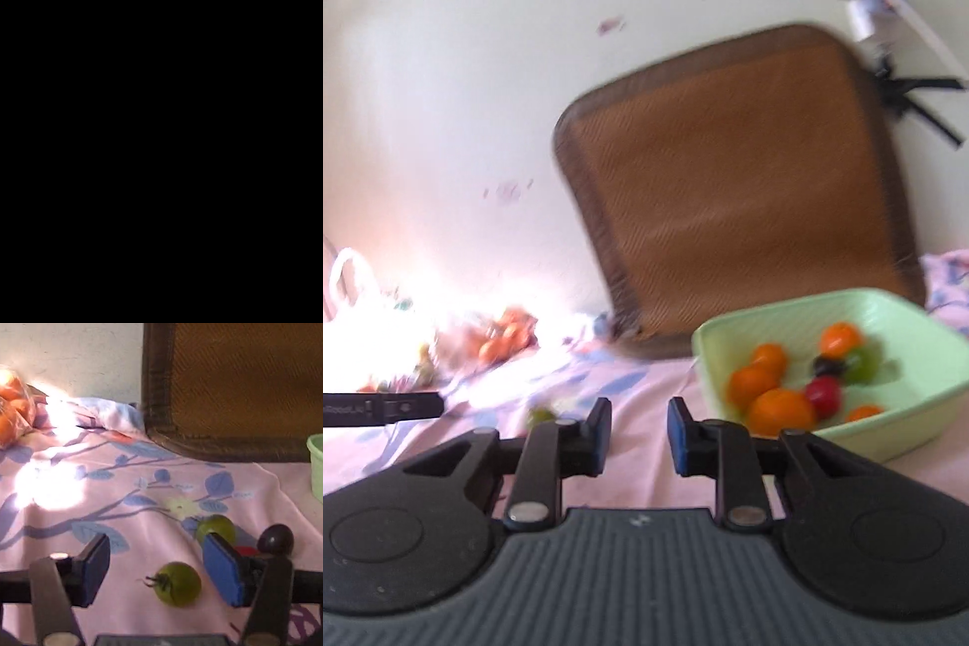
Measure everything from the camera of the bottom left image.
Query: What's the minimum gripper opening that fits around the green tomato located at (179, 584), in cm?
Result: 2.6cm wide.
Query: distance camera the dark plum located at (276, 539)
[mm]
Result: The camera is 219mm from the dark plum located at (276, 539).
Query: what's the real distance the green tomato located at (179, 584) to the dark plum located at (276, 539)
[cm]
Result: My estimate is 8.3cm.
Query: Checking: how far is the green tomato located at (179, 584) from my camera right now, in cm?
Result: The camera is 17.6cm from the green tomato located at (179, 584).
